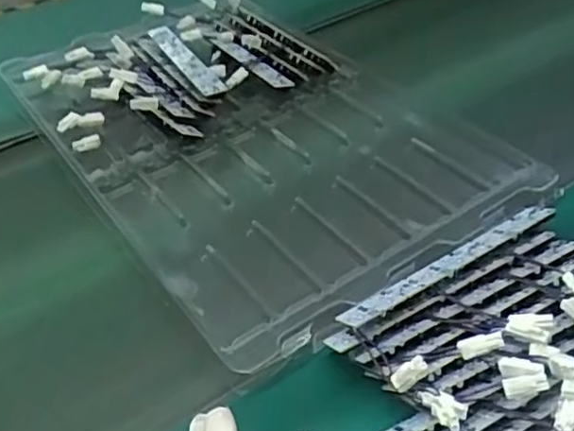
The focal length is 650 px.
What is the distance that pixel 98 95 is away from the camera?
0.644 m

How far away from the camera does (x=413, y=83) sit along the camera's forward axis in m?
0.659

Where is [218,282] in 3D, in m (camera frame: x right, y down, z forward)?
(-0.052, 0.050, 0.491)

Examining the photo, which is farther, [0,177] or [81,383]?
[0,177]

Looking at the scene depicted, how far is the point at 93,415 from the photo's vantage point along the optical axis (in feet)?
1.400

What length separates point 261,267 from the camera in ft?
1.610

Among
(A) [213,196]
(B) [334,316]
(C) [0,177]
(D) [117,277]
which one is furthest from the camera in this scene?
(C) [0,177]

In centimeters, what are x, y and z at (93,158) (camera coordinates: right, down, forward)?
(-18.8, -5.6, 63.2)

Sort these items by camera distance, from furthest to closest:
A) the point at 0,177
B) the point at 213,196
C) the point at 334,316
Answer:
the point at 0,177
the point at 213,196
the point at 334,316

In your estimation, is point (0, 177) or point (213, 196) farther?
point (0, 177)

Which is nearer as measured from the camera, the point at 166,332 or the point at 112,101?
the point at 166,332

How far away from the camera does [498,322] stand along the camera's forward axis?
0.430 m

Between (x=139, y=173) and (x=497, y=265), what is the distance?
320mm

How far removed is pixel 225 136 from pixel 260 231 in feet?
0.506

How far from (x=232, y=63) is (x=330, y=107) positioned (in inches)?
5.27

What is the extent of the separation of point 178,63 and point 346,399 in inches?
17.38

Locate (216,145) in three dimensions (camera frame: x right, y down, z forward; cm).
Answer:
(-6.9, -6.9, 63.5)

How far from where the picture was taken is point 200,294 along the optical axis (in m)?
0.487

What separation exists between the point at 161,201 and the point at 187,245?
0.066 meters

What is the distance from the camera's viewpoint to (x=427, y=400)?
0.381 m

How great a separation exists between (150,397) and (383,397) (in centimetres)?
15.3

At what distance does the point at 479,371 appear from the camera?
0.401 m

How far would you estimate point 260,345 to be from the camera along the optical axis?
0.429m
